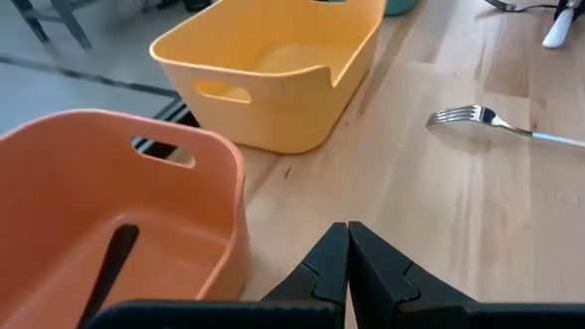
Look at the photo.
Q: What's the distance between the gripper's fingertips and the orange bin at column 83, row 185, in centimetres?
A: 19.0 centimetres
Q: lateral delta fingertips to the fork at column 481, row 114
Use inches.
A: 4.7 inches right
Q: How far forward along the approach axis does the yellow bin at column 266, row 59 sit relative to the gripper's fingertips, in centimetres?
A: 29.4 centimetres
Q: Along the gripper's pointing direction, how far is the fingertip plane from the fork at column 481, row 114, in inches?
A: 6.5 inches
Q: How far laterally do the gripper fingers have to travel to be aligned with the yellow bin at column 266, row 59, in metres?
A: 0.073 metres left
